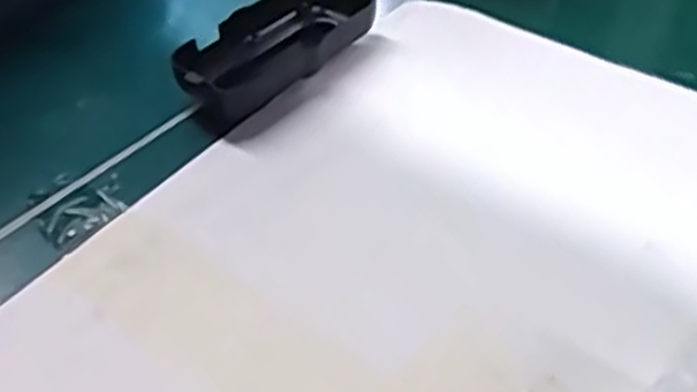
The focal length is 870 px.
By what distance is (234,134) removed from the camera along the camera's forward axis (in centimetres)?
40.3

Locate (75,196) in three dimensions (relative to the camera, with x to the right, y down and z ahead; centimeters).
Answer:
(-12.0, 0.0, 37.4)

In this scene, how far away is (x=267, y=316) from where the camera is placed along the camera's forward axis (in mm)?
343

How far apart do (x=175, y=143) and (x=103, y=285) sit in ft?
0.287

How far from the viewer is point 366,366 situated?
1.099 feet

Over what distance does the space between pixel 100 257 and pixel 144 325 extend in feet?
0.123

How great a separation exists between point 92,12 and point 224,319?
26.6 cm

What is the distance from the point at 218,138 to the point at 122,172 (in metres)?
0.047

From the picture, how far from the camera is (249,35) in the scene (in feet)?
1.416

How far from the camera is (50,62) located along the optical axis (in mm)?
524

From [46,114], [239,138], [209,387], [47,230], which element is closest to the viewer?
[209,387]

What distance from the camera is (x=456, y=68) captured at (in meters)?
0.420

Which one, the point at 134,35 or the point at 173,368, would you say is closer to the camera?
the point at 173,368

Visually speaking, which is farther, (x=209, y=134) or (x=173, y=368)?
(x=209, y=134)

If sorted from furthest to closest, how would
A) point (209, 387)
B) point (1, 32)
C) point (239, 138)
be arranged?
point (1, 32) → point (239, 138) → point (209, 387)

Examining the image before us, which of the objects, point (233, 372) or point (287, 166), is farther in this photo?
point (287, 166)

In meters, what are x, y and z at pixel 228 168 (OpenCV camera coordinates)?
(-0.054, -0.012, 0.388)

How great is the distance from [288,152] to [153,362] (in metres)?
0.118

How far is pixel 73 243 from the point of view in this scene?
13.86 inches

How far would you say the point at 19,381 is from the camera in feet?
0.998

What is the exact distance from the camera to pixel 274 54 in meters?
0.433

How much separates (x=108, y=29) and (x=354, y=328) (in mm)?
293

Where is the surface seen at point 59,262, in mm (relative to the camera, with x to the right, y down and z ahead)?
(-116, 27, 343)
